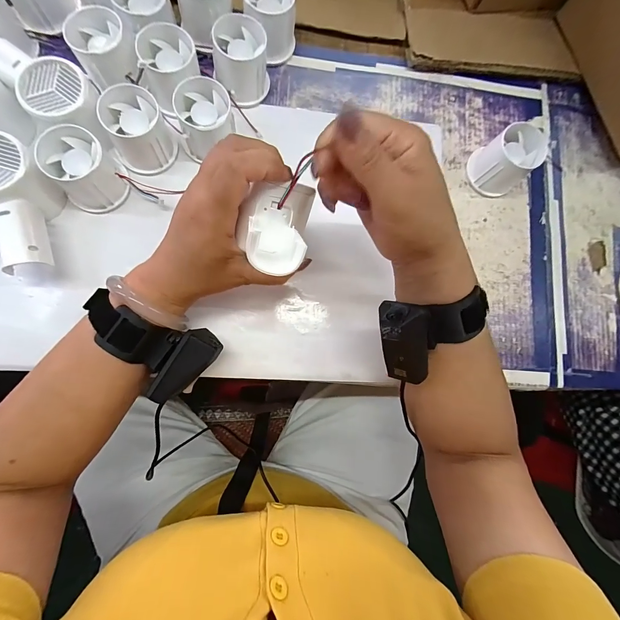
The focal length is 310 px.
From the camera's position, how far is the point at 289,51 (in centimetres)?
35.2

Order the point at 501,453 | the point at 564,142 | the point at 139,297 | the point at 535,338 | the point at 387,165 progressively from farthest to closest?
the point at 564,142 > the point at 535,338 > the point at 501,453 > the point at 139,297 > the point at 387,165

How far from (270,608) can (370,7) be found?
0.59m

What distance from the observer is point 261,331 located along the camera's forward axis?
0.31 meters

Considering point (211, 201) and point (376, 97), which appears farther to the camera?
point (376, 97)

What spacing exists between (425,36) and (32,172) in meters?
0.42

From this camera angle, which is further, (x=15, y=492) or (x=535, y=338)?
(x=535, y=338)

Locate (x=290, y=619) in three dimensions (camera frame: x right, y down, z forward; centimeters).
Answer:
(-1.3, 18.9, 18.4)

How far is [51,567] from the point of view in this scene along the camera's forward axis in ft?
0.71

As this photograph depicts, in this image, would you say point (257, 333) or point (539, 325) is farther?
point (539, 325)

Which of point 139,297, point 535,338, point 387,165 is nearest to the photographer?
point 387,165

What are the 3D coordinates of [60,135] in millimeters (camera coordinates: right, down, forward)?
(-215, -149, 264)

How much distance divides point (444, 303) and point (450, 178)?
20.3 cm

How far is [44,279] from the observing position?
0.29 metres

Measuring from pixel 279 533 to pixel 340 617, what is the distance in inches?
2.43

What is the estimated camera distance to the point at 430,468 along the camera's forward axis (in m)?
0.31

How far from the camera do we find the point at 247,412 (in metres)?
0.54

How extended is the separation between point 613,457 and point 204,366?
721mm

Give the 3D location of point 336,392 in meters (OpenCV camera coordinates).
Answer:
(0.038, 0.123, 0.460)

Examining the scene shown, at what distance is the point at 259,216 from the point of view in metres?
0.22

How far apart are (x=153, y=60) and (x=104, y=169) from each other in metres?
0.12

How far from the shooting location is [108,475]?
0.40 meters

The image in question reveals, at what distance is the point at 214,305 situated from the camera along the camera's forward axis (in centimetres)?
29.9
